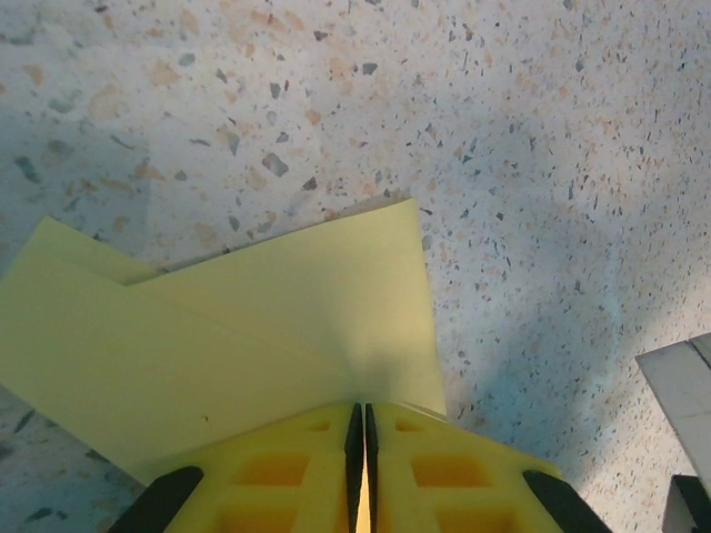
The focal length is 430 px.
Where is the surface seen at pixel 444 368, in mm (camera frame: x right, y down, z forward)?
(23, 26, 110)

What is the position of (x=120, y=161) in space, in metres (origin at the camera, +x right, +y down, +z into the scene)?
(-0.034, -0.015, 0.063)

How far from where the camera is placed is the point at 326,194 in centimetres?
8.3

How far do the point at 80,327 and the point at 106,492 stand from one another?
27mm

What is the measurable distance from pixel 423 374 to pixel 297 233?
1.97 inches

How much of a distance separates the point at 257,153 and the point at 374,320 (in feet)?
0.139

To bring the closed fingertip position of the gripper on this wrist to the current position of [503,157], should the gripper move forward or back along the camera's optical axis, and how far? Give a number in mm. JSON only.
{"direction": "forward", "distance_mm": 19}

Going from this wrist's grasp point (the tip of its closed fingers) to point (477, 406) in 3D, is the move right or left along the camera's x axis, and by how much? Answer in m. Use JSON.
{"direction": "right", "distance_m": 0.033}

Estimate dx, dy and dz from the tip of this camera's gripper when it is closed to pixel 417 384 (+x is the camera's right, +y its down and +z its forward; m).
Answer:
(0.014, -0.005, 0.012)

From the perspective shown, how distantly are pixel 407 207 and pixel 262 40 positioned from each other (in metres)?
0.043

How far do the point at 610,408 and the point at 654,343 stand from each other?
41 mm

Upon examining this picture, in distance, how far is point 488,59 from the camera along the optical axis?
0.104 m

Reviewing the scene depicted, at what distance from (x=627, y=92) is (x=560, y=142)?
0.043 m

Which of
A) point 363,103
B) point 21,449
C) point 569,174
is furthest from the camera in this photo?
point 569,174

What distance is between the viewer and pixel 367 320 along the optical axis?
0.304ft

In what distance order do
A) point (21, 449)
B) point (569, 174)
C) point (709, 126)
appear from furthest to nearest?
point (709, 126)
point (569, 174)
point (21, 449)

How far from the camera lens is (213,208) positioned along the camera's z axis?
2.82 inches

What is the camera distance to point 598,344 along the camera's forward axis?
15.6cm

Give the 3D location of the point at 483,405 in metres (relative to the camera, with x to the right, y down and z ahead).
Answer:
(0.036, 0.039, 0.121)

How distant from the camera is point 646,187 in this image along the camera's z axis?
161mm

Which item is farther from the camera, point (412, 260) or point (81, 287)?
point (412, 260)

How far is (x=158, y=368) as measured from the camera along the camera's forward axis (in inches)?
2.75

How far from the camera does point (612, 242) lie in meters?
0.152

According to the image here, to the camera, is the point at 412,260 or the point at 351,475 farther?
the point at 412,260

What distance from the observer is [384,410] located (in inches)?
3.28

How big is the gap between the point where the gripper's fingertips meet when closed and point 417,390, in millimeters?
19

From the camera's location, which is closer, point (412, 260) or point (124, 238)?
point (124, 238)
